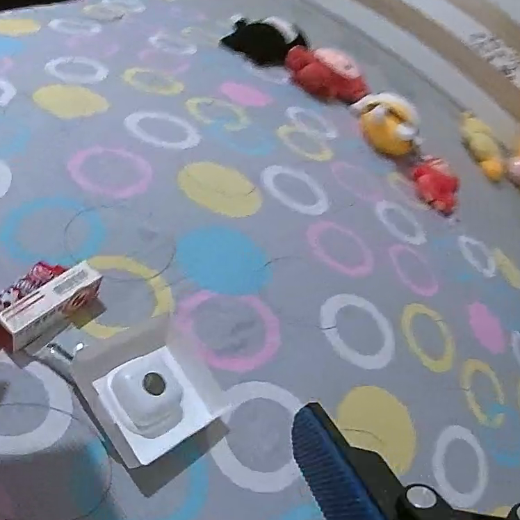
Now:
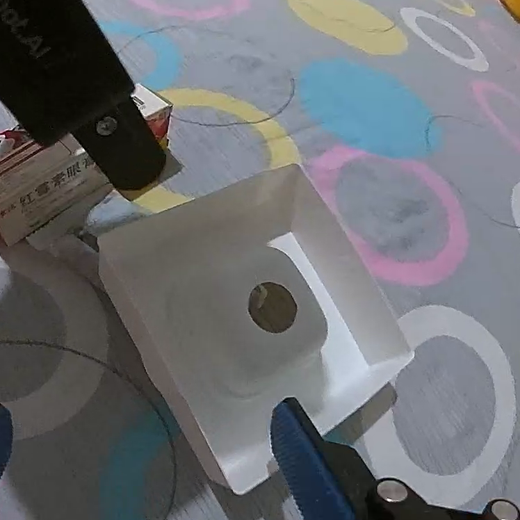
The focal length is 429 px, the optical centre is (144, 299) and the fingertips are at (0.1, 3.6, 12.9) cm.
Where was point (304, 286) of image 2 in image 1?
[171, 373]
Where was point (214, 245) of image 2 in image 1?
[126, 354]
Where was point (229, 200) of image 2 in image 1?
[133, 333]
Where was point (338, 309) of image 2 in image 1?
[191, 384]
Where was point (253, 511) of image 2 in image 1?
[155, 485]
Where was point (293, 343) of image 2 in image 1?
[165, 401]
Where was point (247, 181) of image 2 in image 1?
[142, 323]
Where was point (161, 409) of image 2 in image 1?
[102, 437]
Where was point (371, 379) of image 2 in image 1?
[210, 419]
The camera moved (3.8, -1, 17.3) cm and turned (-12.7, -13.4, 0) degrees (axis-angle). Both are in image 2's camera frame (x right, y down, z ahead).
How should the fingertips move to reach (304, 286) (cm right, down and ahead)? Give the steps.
In image 1: (171, 373)
Lens distortion: too large to triangulate
Depth by eye ≈ 15.9 cm
Right of the camera ≈ 6.2 cm
Down from the camera ≈ -0.5 cm
From the fingertips = (right, down, depth) - fingertips = (6.2, -0.5, 15.9) - (0.1, 3.6, 12.9) = (6.1, -4.1, 3.0) cm
If I closed now, would that point be between the fingertips? no
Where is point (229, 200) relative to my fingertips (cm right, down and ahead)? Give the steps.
In image 1: (133, 333)
Lens distortion: too large to triangulate
Depth by eye ≈ 16.7 cm
Right of the camera ≈ 3.4 cm
Down from the camera ≈ -4.0 cm
From the fingertips = (right, down, depth) - fingertips = (3.4, -4.0, 16.7) - (0.1, 3.6, 12.9) = (3.3, -7.6, 3.8) cm
If I closed now, would that point be between the fingertips? no
